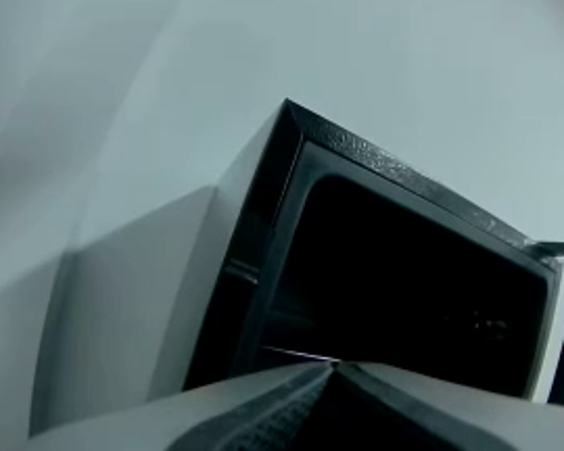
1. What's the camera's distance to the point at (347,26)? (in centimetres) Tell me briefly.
Measured from the camera, the point at (347,26) is 57.1 centimetres away.
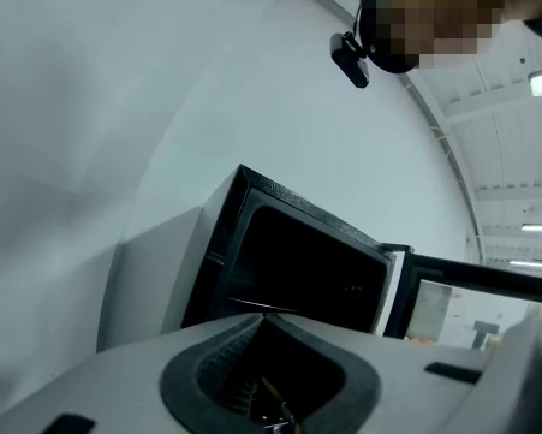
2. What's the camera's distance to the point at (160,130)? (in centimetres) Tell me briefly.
Measured from the camera, the point at (160,130) is 40.4 centimetres away.
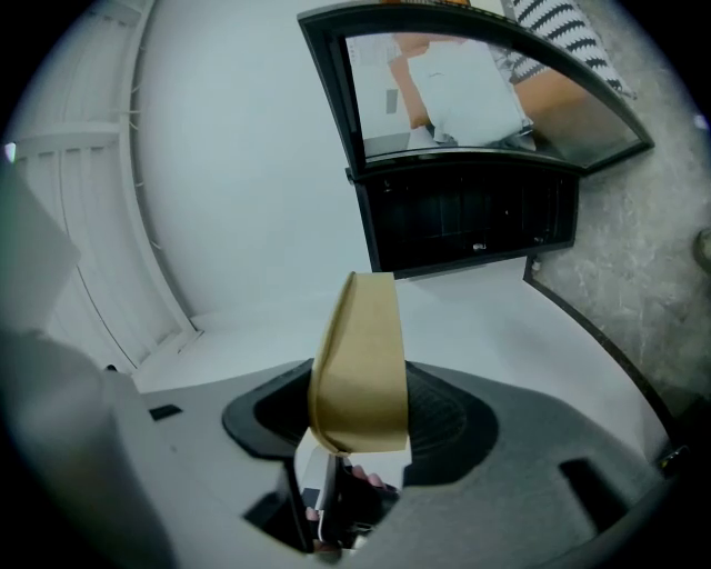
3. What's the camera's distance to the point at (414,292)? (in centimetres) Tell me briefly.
Measured from the camera, the point at (414,292) is 91.5 centimetres away.
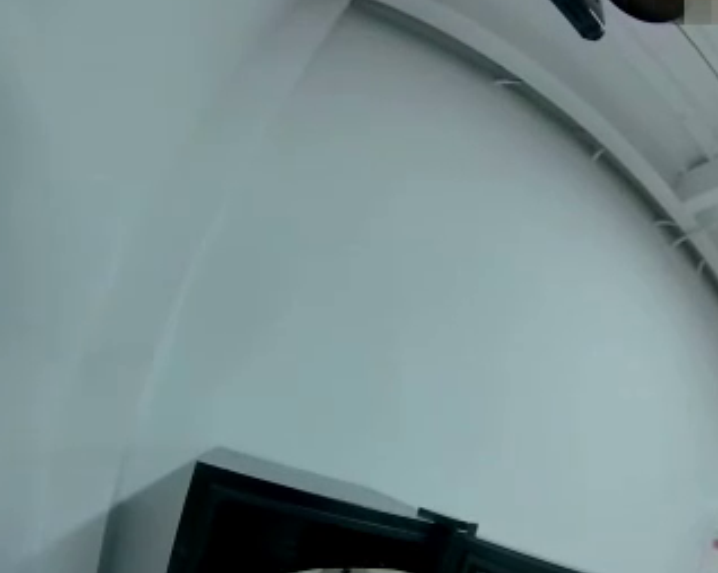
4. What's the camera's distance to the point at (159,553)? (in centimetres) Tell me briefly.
Measured from the camera, the point at (159,553) is 47.8 centimetres away.
